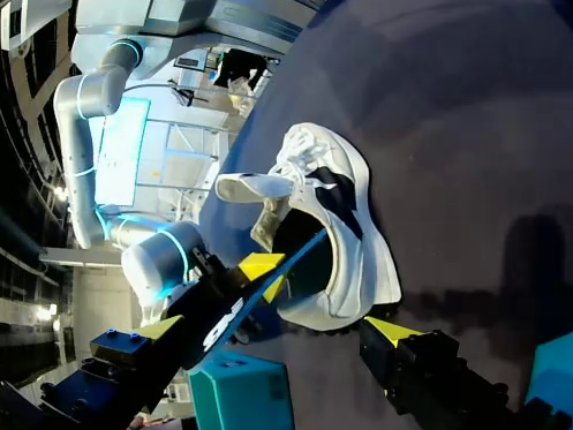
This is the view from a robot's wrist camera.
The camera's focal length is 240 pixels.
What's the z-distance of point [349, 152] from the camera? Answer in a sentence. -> Point [349, 152] is at a depth of 28.9cm.
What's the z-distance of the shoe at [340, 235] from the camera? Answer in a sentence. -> The shoe at [340, 235] is at a depth of 21.8cm.
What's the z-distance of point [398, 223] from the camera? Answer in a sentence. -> Point [398, 223] is at a depth of 24.6cm.
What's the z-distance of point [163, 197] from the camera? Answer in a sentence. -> Point [163, 197] is at a depth of 402.6cm.
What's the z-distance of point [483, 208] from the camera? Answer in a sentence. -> Point [483, 208] is at a depth of 16.3cm.
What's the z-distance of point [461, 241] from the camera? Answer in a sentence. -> Point [461, 241] is at a depth of 18.0cm.
